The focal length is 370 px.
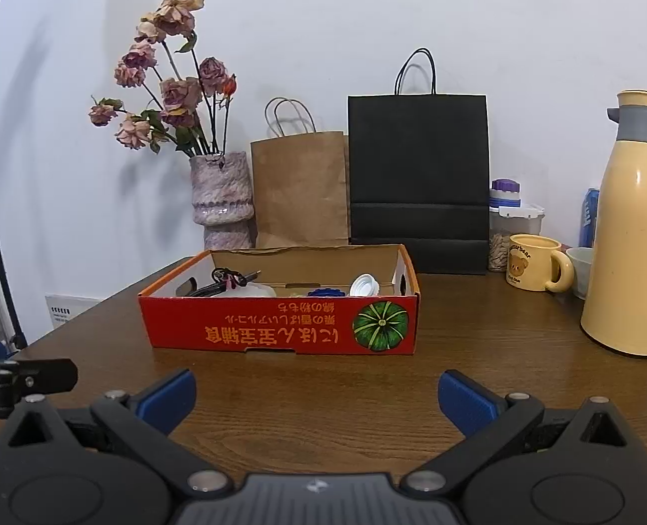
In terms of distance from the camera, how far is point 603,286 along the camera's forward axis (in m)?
0.358

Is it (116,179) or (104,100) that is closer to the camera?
(104,100)

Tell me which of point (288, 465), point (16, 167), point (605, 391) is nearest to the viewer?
point (288, 465)

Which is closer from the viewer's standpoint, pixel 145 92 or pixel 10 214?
pixel 145 92

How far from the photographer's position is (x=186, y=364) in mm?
393

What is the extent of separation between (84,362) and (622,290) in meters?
0.665

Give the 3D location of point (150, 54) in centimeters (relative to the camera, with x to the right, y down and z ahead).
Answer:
(-31.5, -38.8, 55.3)

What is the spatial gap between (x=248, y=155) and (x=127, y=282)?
55.8 centimetres

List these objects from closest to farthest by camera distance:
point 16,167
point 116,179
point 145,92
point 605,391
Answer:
point 605,391
point 145,92
point 116,179
point 16,167

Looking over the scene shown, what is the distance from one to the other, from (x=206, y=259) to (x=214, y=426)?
1.198 feet

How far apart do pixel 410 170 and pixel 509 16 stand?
0.436 m

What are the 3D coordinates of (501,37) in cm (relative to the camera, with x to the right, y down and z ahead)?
(37.0, -47.7, 60.7)

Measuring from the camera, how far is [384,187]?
0.654m

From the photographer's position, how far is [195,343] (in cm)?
42.2

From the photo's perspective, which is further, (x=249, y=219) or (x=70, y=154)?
(x=70, y=154)

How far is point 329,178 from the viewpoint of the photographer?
72.4 centimetres

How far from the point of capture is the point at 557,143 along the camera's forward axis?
2.110 feet

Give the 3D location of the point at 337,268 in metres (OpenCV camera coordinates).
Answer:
(0.023, 0.010, 0.609)

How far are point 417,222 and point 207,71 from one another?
1.542 ft

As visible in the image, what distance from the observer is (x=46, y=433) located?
2.34 inches

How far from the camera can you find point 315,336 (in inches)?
15.66

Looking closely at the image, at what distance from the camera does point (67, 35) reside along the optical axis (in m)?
0.829

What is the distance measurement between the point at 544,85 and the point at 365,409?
2.391ft
